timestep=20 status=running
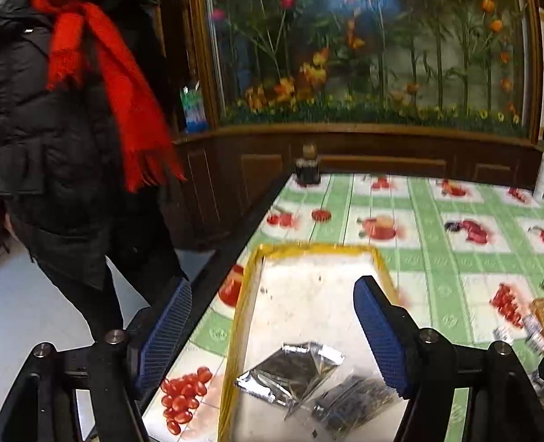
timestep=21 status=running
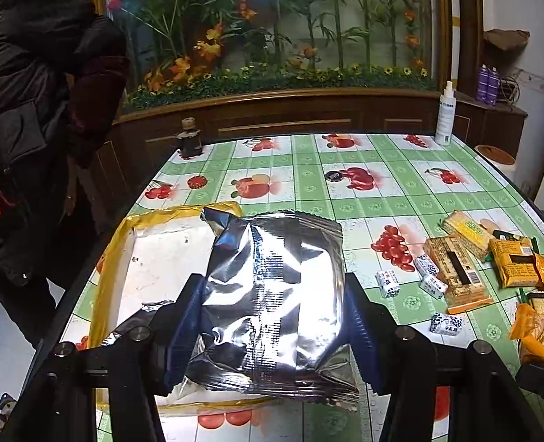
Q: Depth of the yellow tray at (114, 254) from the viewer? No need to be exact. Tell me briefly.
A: Maybe 34 centimeters.
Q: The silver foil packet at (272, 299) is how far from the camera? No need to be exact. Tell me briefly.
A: Around 10 centimeters.
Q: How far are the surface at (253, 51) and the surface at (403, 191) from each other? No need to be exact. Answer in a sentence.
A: That's roughly 110 centimeters.
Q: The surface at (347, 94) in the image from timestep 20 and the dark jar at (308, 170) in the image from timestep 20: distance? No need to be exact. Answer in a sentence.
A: It comes to 81 centimeters.
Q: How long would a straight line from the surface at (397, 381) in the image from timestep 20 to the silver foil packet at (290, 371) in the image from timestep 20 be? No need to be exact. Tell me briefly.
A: 22 centimeters or so.
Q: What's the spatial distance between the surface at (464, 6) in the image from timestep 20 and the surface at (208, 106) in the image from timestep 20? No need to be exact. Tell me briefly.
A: Approximately 148 centimeters.
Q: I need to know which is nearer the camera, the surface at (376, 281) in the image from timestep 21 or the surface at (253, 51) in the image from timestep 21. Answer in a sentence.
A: The surface at (376, 281) in the image from timestep 21 is closer.
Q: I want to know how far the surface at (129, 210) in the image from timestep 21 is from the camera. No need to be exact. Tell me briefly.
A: Roughly 47 centimeters from the viewpoint.
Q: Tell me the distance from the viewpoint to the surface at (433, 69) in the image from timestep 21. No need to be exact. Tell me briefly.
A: 116 centimeters.
